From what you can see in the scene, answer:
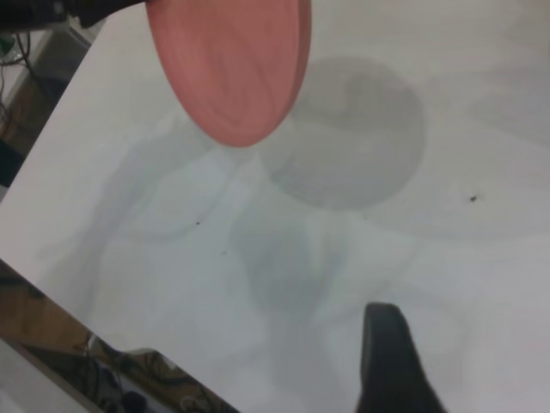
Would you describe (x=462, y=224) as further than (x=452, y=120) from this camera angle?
No

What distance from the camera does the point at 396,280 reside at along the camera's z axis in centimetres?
43.6

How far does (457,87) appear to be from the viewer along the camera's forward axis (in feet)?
1.573

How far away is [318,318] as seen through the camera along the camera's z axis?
462mm

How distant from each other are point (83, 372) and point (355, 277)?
1.471 meters

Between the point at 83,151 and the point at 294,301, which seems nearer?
the point at 294,301

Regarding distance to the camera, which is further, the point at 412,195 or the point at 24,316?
the point at 24,316

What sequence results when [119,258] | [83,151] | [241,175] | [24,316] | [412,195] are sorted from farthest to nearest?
[24,316], [83,151], [119,258], [241,175], [412,195]

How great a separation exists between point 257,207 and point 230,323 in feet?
0.404

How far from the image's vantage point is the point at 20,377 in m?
1.383

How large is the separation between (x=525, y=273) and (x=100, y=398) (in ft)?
5.296

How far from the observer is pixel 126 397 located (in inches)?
65.25

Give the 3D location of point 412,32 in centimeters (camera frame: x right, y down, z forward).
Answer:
(14.3, -18.1, 53.3)

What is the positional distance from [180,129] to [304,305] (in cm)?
31.8

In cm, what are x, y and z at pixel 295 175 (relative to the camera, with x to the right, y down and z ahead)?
(2.6, -3.7, 54.3)

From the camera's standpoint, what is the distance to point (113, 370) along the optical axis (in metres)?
1.734

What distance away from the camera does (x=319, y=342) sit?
0.452 m

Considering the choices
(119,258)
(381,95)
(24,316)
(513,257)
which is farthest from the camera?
(24,316)

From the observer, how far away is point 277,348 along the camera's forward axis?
0.473 metres

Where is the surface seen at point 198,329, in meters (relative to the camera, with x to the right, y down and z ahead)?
(-0.073, 0.121, 0.532)

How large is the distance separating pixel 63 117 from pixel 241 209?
18.03 inches

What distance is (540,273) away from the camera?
1.246ft

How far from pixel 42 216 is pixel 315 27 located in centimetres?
47.9
